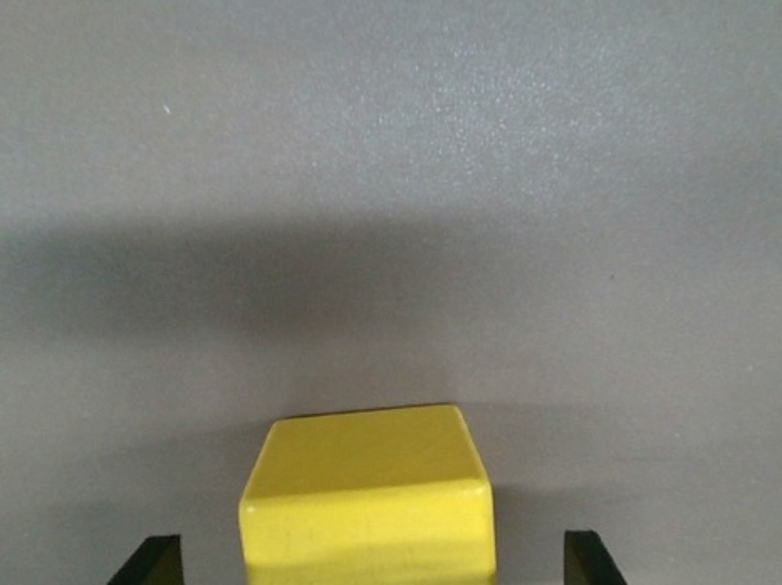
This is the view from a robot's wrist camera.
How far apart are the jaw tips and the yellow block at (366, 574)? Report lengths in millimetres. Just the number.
40

